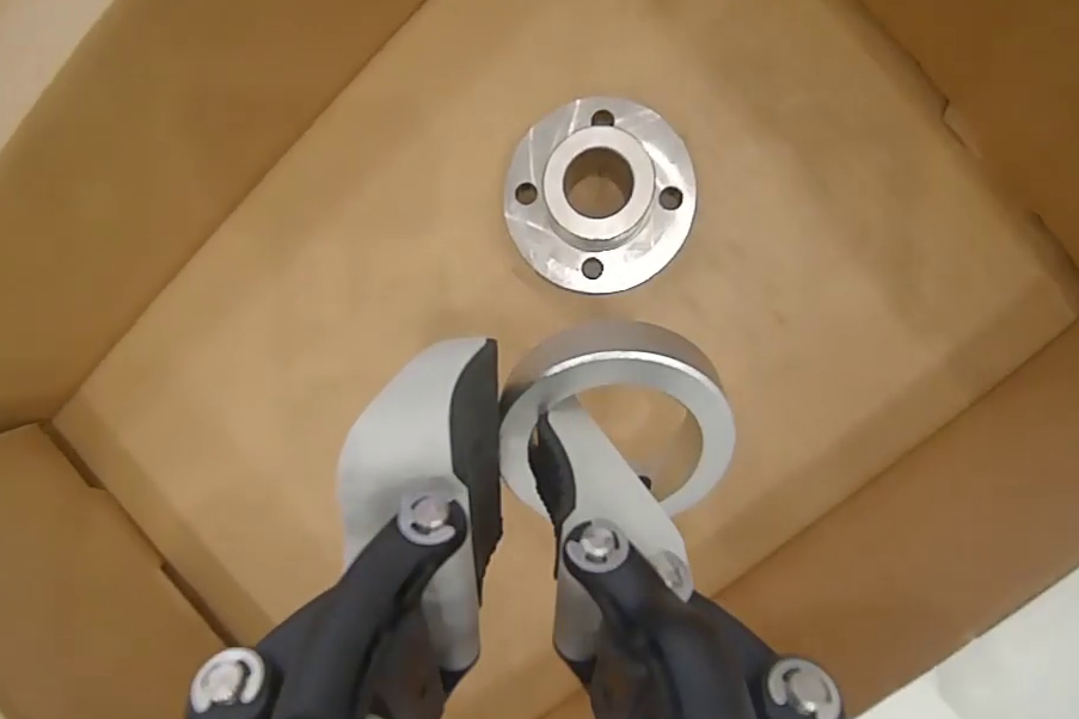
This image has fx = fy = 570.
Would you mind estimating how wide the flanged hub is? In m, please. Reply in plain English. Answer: Around 0.056 m across.
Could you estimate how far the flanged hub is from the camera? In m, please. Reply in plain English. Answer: Depth: 0.160 m.
